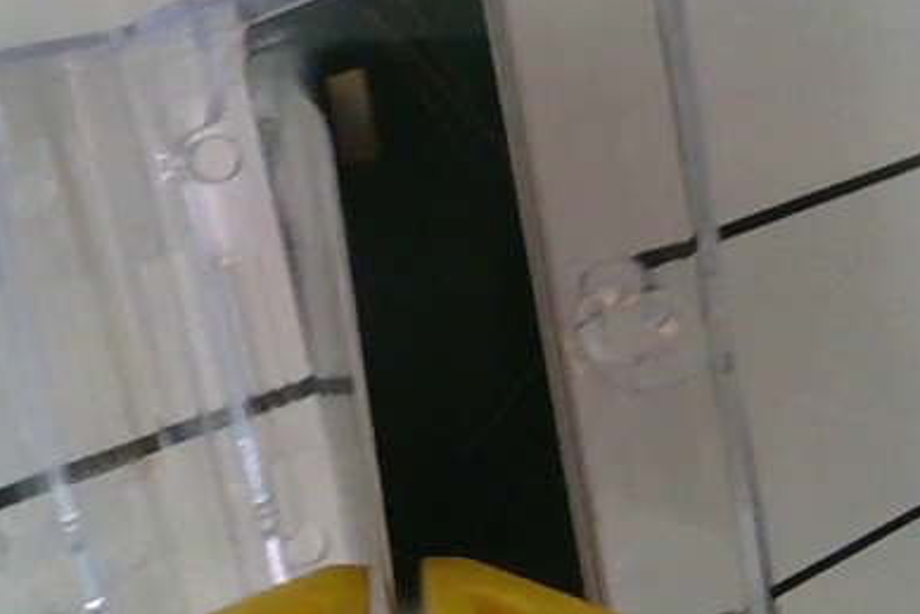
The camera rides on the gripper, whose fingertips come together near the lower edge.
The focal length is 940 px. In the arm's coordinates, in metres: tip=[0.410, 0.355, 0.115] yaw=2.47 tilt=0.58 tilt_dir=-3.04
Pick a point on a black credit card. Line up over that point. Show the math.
Black credit card: at (446, 352)
Spot straight below the gripper: (177, 419)
Error right in the image: about 0.010 m
Error up in the image: about 0.024 m
Image right, in the arm's axes = (cos(yaw), sin(yaw)) = (cos(2.47), sin(2.47)) = (-0.783, 0.622)
Image up, in the arm's axes = (-sin(yaw), cos(yaw)) = (-0.622, -0.783)
Move = error right * image right + error up * image up = 0.010 * (-0.783, 0.622) + 0.024 * (-0.622, -0.783) = (-0.023, -0.013) m
Target = tip + move = (0.410, 0.355) + (-0.023, -0.013) = (0.387, 0.342) m
Distance to move = sqrt((-0.023)^2 + (-0.013)^2) = 0.026 m
Lined up before moving (within 0.02 m)? 0.026 >= 0.02, so no
